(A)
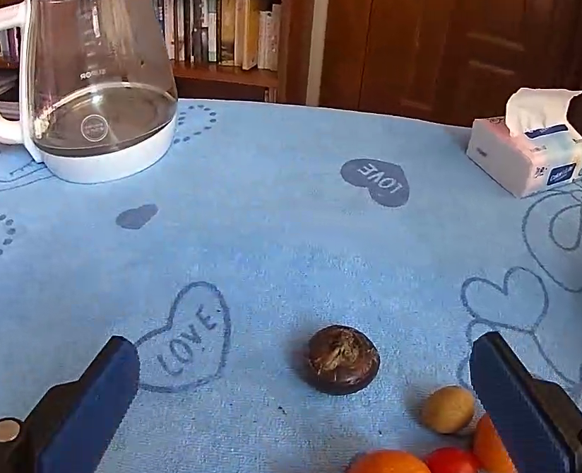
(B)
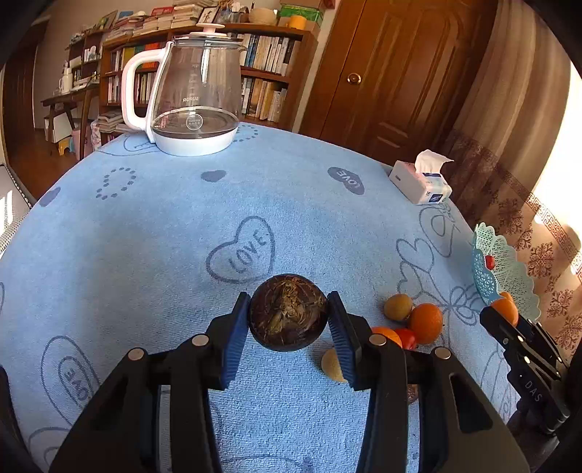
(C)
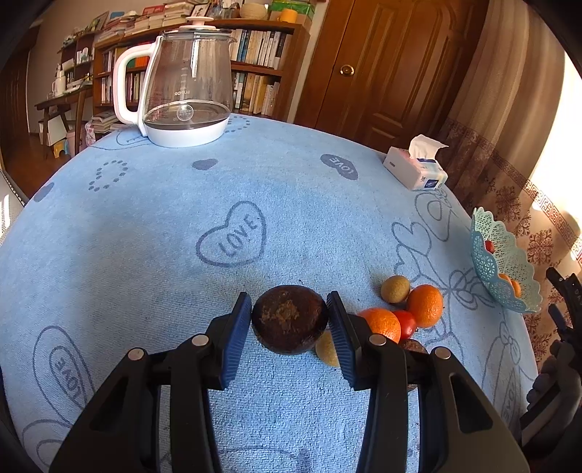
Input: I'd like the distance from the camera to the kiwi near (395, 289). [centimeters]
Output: 17.5
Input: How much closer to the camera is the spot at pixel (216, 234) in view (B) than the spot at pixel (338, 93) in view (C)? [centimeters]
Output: 80.9
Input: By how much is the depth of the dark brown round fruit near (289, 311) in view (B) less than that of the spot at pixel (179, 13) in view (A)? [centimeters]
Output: 102.0
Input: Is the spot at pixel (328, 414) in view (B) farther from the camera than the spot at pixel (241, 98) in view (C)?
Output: no
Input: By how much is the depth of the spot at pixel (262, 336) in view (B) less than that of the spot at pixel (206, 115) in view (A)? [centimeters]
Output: 36.6
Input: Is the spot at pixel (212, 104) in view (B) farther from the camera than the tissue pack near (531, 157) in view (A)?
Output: no
